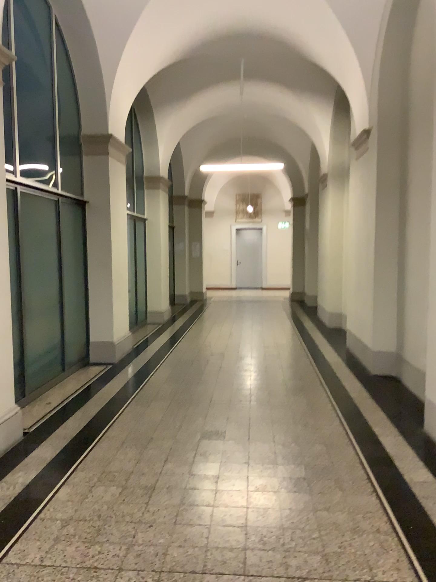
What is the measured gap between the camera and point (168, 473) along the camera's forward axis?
3.29 meters

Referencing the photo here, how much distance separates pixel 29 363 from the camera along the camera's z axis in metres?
4.77

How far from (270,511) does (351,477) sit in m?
0.70

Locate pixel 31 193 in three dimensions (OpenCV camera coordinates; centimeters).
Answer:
(-188, -93, 490)

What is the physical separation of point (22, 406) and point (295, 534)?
2.64 metres

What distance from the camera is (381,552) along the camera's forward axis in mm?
2430

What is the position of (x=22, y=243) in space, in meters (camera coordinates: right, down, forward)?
(-1.88, -0.40, 4.68)

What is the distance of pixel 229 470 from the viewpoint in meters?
3.31

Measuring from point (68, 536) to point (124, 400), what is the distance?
230cm

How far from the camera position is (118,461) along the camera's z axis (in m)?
3.46

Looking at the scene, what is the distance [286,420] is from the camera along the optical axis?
4246mm

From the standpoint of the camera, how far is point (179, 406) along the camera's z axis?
4652 mm

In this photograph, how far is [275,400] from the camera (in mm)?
4809

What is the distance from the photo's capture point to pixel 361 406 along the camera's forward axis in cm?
448

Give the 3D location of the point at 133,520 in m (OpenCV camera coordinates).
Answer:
(-0.47, 1.33, 2.72)

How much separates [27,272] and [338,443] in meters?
3.28

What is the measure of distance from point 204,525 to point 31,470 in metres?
1.36
